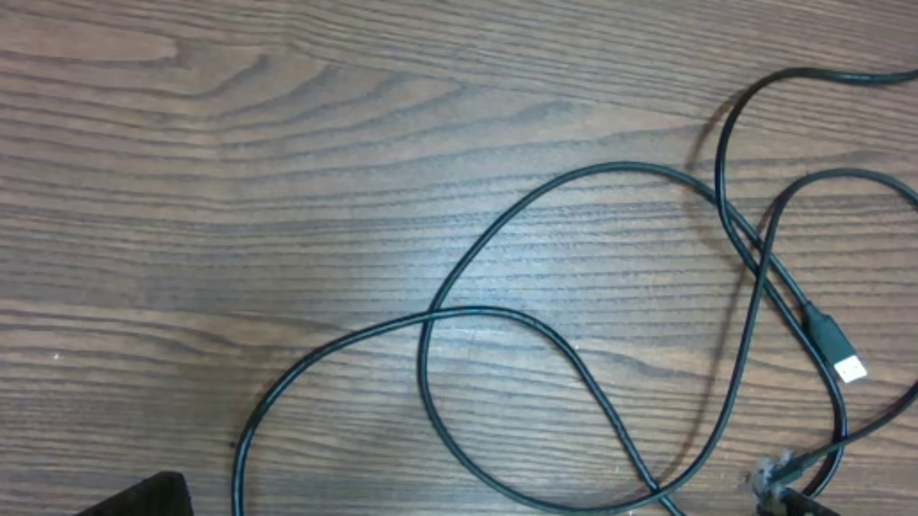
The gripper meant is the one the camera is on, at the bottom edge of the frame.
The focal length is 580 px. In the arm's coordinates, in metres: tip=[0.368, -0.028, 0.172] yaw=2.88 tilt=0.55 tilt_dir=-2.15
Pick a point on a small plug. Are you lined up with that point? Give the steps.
Small plug: at (822, 328)
Where the gripper would land: (406, 399)
Error right in the image ~ 0.218 m
Error up in the image ~ 0.038 m
Image right, in the arm's axes = (cos(yaw), sin(yaw)) = (cos(2.88), sin(2.88)) = (-0.966, 0.259)
Image up, in the arm's axes = (-sin(yaw), cos(yaw)) = (-0.259, -0.966)
Move = error right * image right + error up * image up = 0.218 * (-0.966, 0.259) + 0.038 * (-0.259, -0.966) = (-0.220, 0.020) m
Target = tip + move = (0.368, -0.028) + (-0.220, 0.020) = (0.148, -0.008) m
Length of the move = sqrt((-0.220)**2 + 0.020**2) = 0.221 m
Lined up (within 0.02 m)? 0.221 >= 0.02, so no
